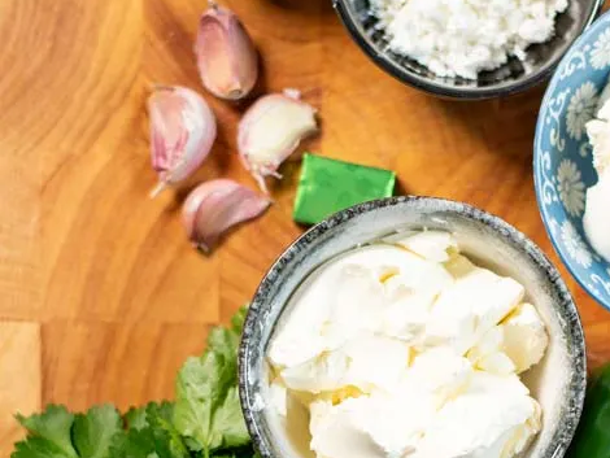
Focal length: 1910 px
The straight-line distance between the garlic clove at (178,132) and the spot at (357,321) is 111 mm.
The straight-line distance between the spot at (127,182) and the green foil wrapper at (336,187) is 75 mm.
The straight-line distance between the spot at (318,21) and the silver metal bowl at (540,380) is 155 mm.
By my estimate, the garlic clove at (178,132) is 663 mm from the camera.
The green foil wrapper lies at roughly 666 mm from the camera.
From the lens, the spot at (362,218) is about 612 mm away.
Looking through the camera, the silver metal bowl at (540,380) is about 623 mm away.
The camera sees the spot at (357,321) at a depth of 604 mm.
